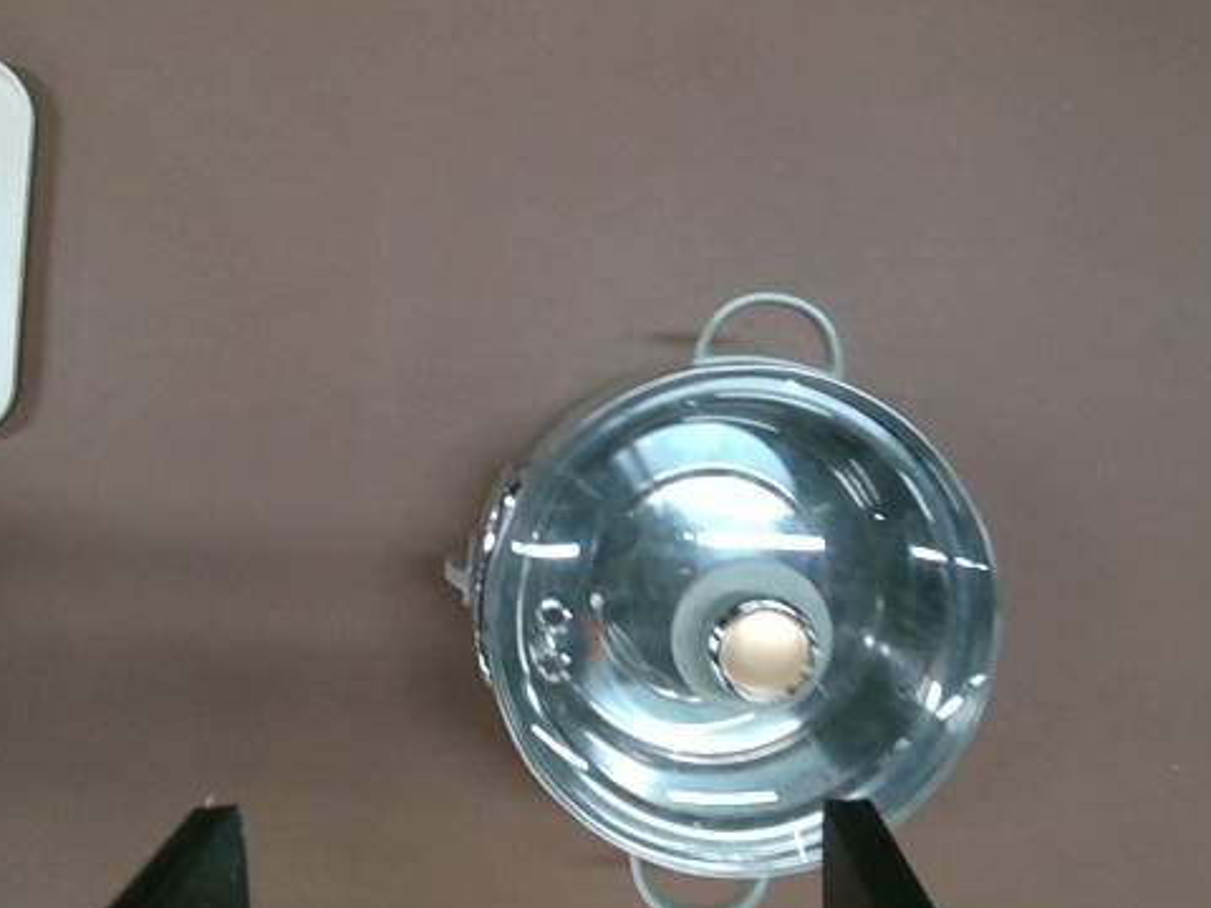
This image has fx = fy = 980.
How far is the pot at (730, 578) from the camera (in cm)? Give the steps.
True span: about 24.6 cm
Opposite edges: (527, 765), (946, 467)
Span in pixels = sqrt((946 - 527)^2 + (765 - 467)^2) = 514 px
Depth = focal length * true span / span in pixels = 980 * 24.6 / 514 = 46.9 cm
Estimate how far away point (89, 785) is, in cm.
57.9
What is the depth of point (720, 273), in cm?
58.1
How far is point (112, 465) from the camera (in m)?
0.572
